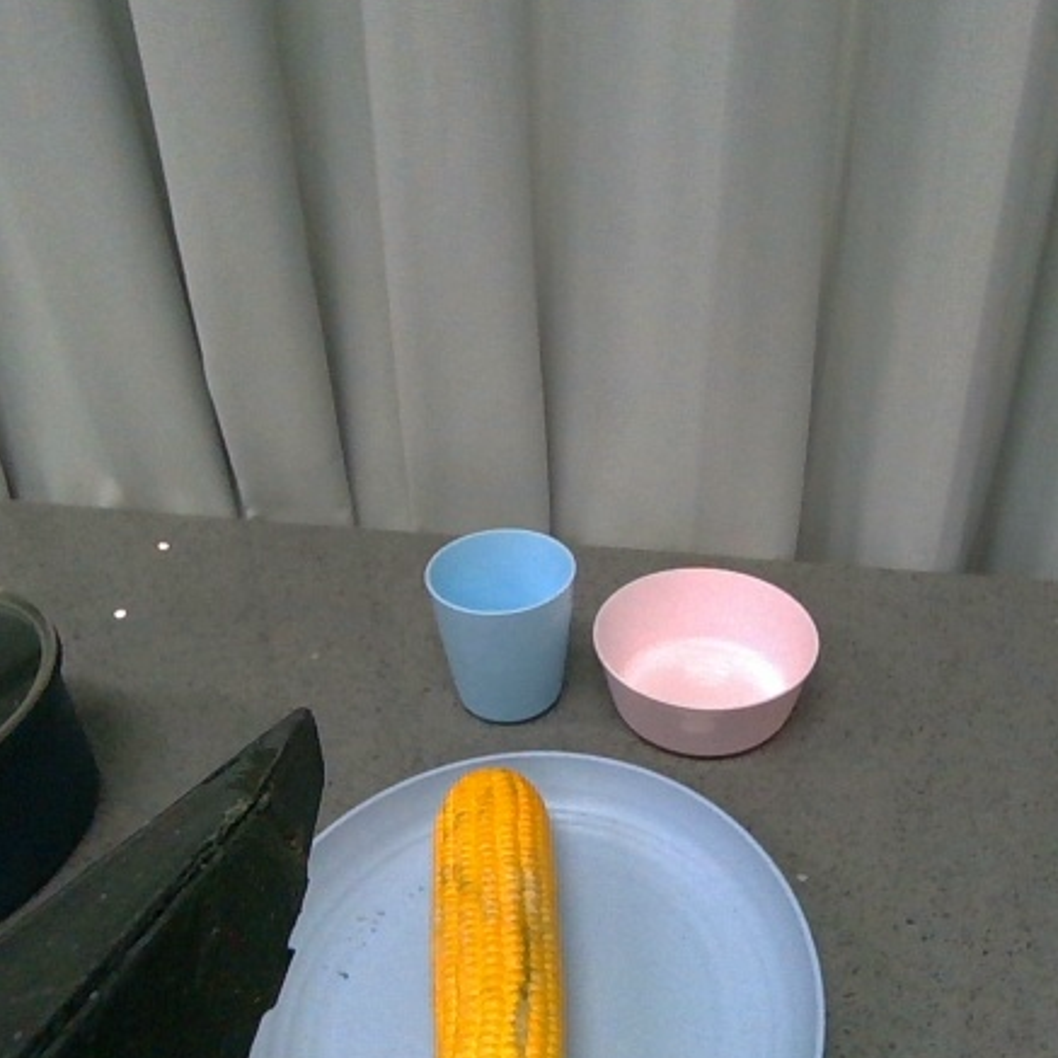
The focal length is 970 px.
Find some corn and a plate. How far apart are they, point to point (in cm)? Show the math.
Corn: pixel (497, 880), depth ≈ 36.6 cm
Plate: pixel (691, 952), depth ≈ 39.1 cm
Offset across the image ≈ 8.5 cm
Depth offset = 39.1 − 36.6 = 2.5 cm
Distance = √(offset across the image² + depth offset²) = √(8.5² + 2.5²) = 8.9 cm
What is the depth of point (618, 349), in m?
0.604
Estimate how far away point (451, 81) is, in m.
0.514
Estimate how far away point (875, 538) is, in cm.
66.5
